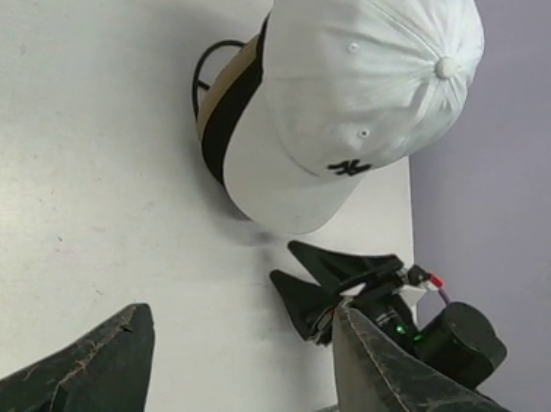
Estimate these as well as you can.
**Question:** How do point (x=152, y=130) and point (x=288, y=285) compare, which is closer to the camera?
**Answer:** Point (x=152, y=130).

**Question:** How far from the camera would you say point (x=148, y=21) is?
**Answer:** 0.554 m.

**Question:** how far is it point (x=148, y=21) to point (x=152, y=130)
**Answer:** 0.104 m.

